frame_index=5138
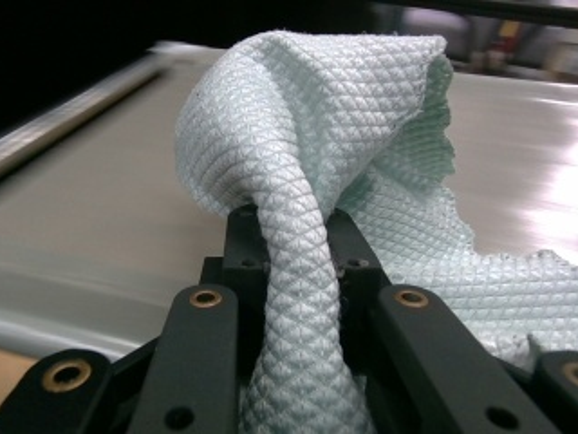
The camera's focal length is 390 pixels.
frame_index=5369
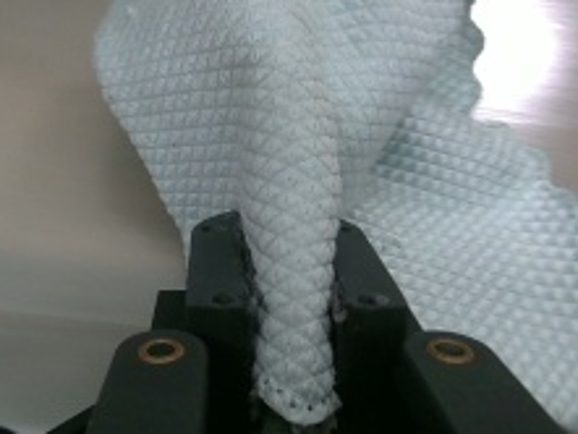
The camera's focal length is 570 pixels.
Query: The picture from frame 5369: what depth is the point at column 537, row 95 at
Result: 22.2 cm
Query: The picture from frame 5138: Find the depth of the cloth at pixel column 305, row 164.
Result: 9.5 cm
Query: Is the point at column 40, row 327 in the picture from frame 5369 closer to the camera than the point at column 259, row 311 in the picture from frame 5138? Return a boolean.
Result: false
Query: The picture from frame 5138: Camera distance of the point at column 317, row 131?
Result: 9.4 cm
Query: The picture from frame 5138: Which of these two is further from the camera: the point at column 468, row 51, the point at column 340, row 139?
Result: the point at column 468, row 51
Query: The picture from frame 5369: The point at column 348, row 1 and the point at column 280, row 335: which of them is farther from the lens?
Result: the point at column 348, row 1
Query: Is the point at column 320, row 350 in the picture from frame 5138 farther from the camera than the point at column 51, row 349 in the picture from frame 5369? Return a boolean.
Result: false
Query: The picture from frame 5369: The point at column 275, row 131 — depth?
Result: 9.2 cm
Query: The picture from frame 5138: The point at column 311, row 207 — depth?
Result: 8.4 cm
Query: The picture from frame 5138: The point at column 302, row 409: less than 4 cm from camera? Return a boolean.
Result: false
